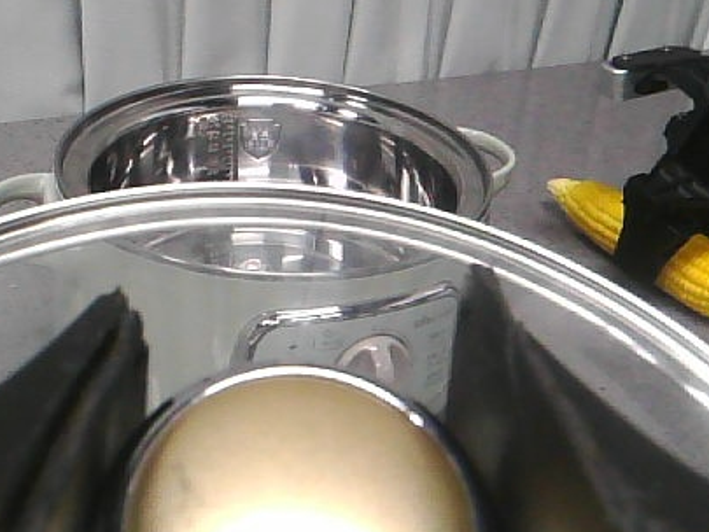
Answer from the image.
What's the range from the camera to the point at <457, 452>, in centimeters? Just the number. 10.5
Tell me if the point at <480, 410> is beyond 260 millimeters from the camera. No
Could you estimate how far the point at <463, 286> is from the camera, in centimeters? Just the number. 13.3
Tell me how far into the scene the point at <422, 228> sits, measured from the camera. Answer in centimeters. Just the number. 19.2
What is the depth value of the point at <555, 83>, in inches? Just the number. 39.8
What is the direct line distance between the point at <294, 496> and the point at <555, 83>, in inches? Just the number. 38.5
